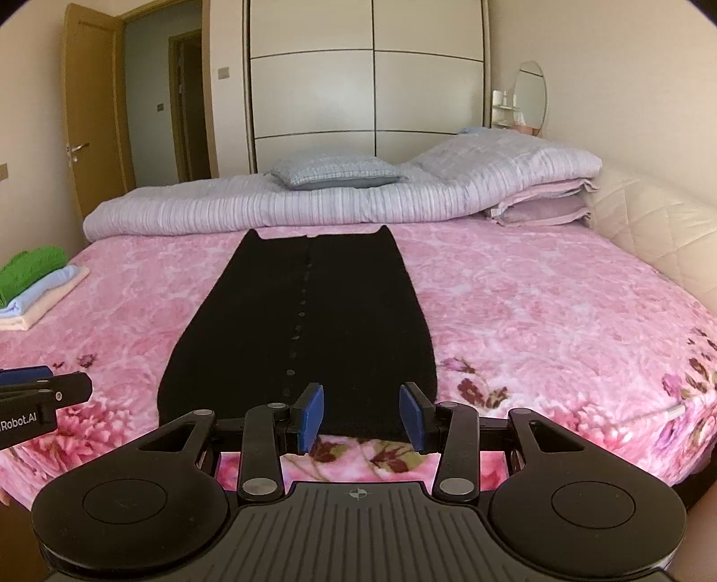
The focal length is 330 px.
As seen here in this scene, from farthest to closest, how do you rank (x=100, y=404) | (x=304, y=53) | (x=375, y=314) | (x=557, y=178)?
(x=304, y=53)
(x=557, y=178)
(x=375, y=314)
(x=100, y=404)

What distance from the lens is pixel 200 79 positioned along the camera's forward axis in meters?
2.69

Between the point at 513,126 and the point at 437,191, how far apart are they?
4.179 ft

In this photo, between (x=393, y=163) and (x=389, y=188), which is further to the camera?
(x=393, y=163)

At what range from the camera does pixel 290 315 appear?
54.2 cm

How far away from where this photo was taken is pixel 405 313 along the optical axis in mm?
544

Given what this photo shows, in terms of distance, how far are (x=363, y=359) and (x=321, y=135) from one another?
2138mm

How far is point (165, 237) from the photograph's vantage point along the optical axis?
991 mm

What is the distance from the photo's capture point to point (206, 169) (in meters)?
3.23

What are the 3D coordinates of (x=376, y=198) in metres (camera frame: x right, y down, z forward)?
(0.054, -0.336, 0.975)

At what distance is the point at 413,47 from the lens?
1.80 meters

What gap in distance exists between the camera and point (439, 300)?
623 mm

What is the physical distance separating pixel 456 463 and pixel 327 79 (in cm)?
246.8

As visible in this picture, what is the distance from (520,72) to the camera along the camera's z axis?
1545 mm

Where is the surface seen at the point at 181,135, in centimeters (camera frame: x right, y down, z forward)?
(-191.5, -187.9, 288.1)

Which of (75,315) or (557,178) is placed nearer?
(75,315)

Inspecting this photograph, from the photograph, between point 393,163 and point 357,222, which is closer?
point 357,222

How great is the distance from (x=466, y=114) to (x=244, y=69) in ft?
5.40

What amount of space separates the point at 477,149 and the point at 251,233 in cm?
90.6

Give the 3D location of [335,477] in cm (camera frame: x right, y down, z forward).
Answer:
(-2.3, 17.1, 30.7)

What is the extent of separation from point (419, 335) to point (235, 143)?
86.82 inches

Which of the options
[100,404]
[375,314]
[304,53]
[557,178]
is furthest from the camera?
[304,53]

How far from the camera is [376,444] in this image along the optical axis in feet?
1.11
